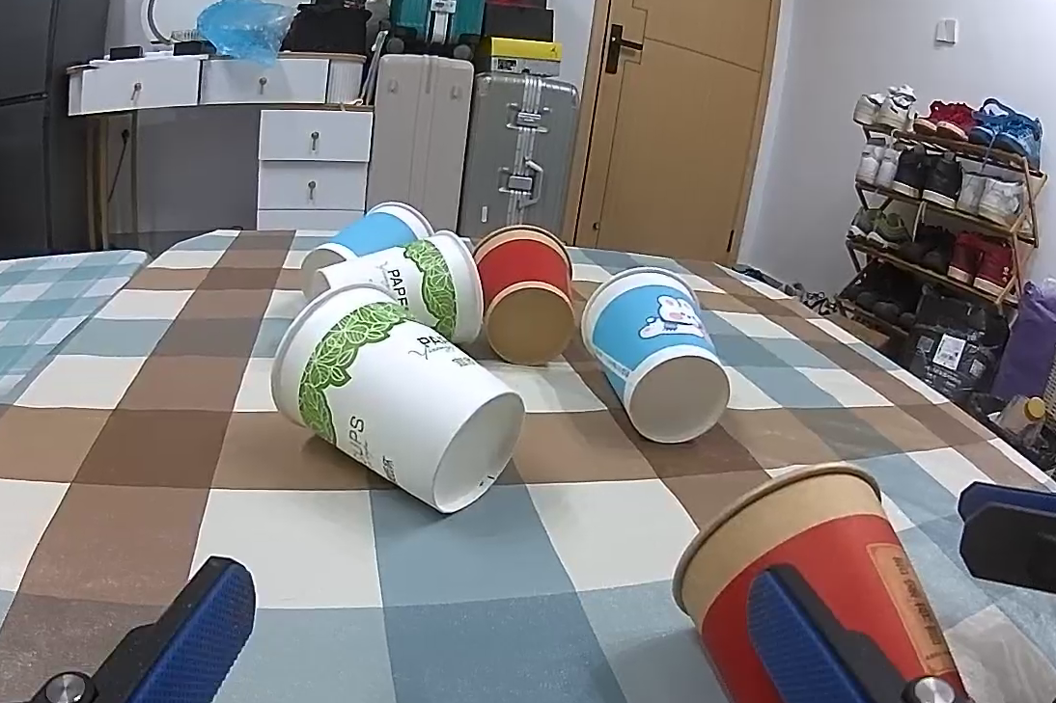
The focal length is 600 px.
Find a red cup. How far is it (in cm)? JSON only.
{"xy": [523, 266], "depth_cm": 39.8}
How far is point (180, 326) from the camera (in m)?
0.387
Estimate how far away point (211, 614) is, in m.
0.089
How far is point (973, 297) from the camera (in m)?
1.501
